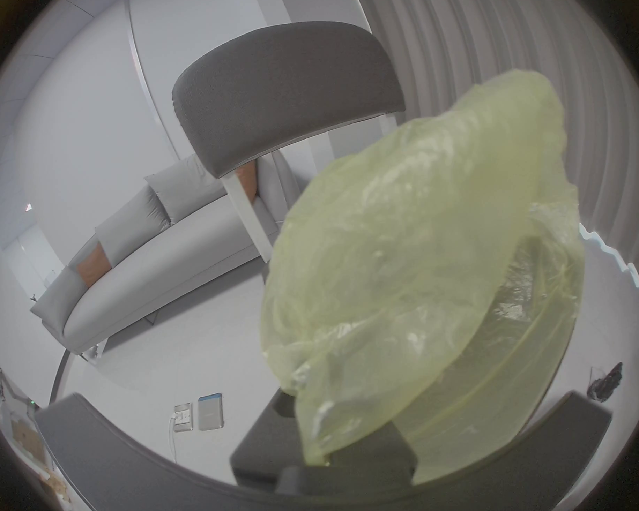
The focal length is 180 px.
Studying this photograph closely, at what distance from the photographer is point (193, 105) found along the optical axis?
166mm

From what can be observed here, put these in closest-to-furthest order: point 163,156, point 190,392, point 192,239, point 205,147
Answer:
point 205,147
point 190,392
point 192,239
point 163,156

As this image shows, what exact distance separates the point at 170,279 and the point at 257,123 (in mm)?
967

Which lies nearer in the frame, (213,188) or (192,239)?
(192,239)

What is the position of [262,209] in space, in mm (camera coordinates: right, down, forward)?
(-263, -216, 804)

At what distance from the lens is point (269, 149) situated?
23.6cm

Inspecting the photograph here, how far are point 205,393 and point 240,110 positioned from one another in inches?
35.20

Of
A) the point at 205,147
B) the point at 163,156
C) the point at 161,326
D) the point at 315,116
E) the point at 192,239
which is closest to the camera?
the point at 205,147

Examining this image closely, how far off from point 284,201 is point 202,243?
450 millimetres

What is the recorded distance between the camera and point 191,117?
0.173m

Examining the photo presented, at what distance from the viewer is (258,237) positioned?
1.055ft

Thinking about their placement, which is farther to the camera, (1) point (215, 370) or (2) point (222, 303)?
(2) point (222, 303)

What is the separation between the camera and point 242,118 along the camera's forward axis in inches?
7.81

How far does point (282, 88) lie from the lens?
19.5cm

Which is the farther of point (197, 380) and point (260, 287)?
point (260, 287)

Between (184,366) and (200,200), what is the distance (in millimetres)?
1003

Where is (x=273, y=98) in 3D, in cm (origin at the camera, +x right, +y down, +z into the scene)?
(-6.5, -22.1, 19.9)

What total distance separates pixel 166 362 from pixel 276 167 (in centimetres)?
113.7

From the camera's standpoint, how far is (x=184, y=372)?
620 millimetres

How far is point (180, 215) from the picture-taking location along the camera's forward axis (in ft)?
3.461

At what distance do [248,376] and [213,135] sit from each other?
0.731 metres

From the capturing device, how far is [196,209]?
3.534 feet

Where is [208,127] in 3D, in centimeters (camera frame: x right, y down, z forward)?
(-15.1, -17.3, 18.8)
